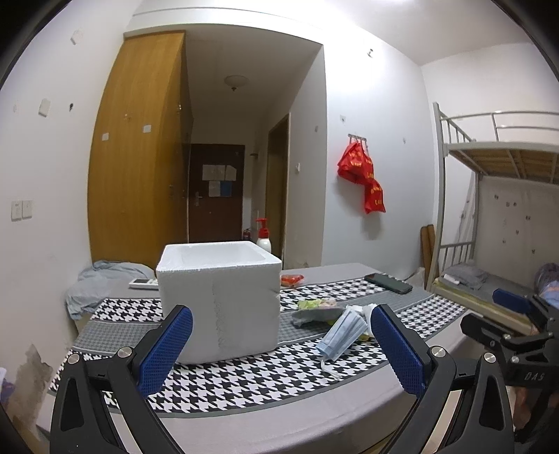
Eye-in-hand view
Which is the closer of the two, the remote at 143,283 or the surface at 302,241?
the remote at 143,283

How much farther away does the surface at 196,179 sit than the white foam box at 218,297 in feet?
11.1ft

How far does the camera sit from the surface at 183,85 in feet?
5.6ft

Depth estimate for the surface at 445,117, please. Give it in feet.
3.6ft

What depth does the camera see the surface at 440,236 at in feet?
4.2ft

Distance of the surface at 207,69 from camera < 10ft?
yes

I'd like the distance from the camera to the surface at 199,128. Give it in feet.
11.3ft

